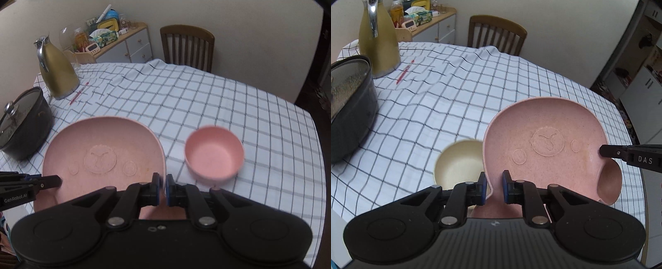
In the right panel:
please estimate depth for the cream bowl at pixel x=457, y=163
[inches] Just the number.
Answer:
11.0
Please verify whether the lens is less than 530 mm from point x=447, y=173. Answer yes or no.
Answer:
Yes
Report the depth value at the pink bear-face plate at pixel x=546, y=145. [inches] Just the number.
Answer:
7.6
